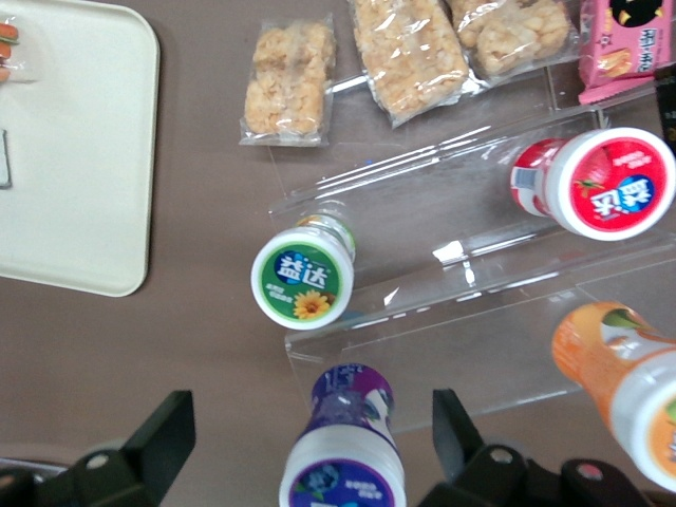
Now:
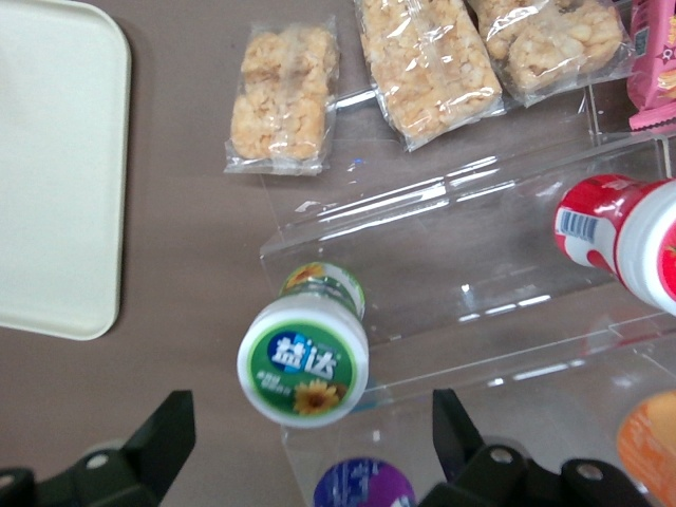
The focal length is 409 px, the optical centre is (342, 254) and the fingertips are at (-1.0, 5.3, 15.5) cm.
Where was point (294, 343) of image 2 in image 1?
[294, 261]
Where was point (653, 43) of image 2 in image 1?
[594, 31]
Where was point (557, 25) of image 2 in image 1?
[515, 18]
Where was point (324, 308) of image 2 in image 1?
[318, 235]
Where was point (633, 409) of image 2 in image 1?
[563, 319]
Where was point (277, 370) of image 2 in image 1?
[281, 282]
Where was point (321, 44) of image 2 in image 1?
[320, 37]
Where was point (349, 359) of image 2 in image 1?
[336, 273]
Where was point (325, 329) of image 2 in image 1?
[318, 248]
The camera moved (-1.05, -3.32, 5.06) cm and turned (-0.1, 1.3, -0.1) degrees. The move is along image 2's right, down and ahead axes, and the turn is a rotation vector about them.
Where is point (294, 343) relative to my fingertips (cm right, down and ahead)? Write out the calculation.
Same point in image 1: (294, 261)
Lens distortion: small
With the camera's turn undone = (294, 261) rotated by (0.1, -1.3, 0.1) degrees = (285, 260)
Shift in y = 260 - 343 = -83 px
Pixels from centre = 260 - 254 = 6 px
Depth = (focal length * move down - pixels from centre * move ahead) / shift = (409 * (-3.32) - 6 * 5.06) / (-83) = (-1357.88 - 30.36) / (-83) = -1388.24 / (-83) = 16.7 cm
Right of the camera = (x - centre x) * depth / focal length = (294 - 342) * 16.7 / 409 = -2.0 cm
Down from the camera = (y - centre y) * depth / focal length = (343 - 254) * 16.7 / 409 = 3.6 cm
From the fingertips = (right, down, depth) - fingertips = (-2.0, 3.6, 16.7) - (-1.0, 5.3, 15.5) = (-1.0, -1.7, 1.2) cm
Is that point where the fingertips would close? maybe
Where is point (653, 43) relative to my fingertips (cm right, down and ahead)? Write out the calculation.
Same point in image 1: (594, 31)
Lens distortion: small
With the camera's turn undone = (594, 31) rotated by (0.1, -1.3, 0.1) degrees = (582, 34)
Shift in x = 582 - 653 = -71 px
Pixels from centre = 582 - 342 = 240 px
Depth = (focal length * move right - pixels from centre * move ahead) / shift = (409 * (-1.05) - 240 * 5.06) / (-71) = (-429.45 - 1214.4) / (-71) = -1643.85 / (-71) = 23.2 cm
Right of the camera ~ 17.9 cm
Down from the camera ~ -12.1 cm
From the fingertips = (right, down, depth) - fingertips = (17.9, -12.1, 23.2) - (-1.0, 5.3, 15.5) = (18.9, -17.4, 7.7) cm
Is that point where the fingertips would close? no
